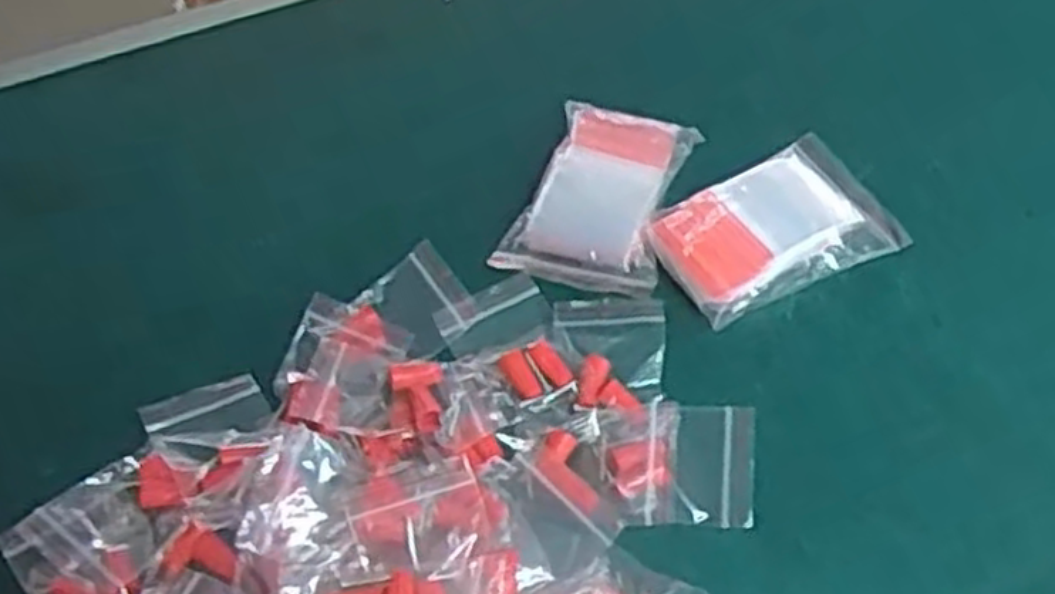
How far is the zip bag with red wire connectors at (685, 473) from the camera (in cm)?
41.3
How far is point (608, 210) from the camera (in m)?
0.498
